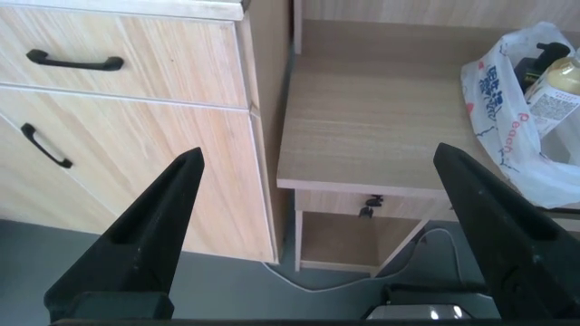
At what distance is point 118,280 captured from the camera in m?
0.073

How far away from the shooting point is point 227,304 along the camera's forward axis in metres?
1.044

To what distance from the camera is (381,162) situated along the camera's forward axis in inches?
19.75

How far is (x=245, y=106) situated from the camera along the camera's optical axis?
416 mm

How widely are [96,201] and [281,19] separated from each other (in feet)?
2.175

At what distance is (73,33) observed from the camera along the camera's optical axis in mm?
356

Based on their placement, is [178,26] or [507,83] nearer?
[178,26]

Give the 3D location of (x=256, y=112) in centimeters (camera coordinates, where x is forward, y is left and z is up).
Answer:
(43.4, 4.2, 8.1)

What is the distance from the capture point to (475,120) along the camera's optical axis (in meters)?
0.523

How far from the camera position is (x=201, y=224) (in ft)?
2.681

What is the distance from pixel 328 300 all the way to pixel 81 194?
82.3 centimetres

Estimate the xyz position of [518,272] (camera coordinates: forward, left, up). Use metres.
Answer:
(0.082, -0.064, -0.028)

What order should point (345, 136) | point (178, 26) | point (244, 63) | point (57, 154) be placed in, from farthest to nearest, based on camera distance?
point (57, 154) > point (345, 136) > point (244, 63) > point (178, 26)

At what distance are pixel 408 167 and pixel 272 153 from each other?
0.244m

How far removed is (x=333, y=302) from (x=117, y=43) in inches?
38.87

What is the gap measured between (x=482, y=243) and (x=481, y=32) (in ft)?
2.678

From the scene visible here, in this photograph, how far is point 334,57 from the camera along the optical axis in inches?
25.83

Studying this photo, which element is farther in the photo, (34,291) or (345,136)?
(34,291)

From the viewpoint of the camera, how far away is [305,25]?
71.9 cm

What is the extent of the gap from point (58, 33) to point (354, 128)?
0.443 m

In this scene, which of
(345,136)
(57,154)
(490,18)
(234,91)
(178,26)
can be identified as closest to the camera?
(178,26)

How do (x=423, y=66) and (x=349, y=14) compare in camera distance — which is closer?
(x=423, y=66)

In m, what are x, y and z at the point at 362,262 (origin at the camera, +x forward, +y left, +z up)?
(1.001, -0.255, -0.308)
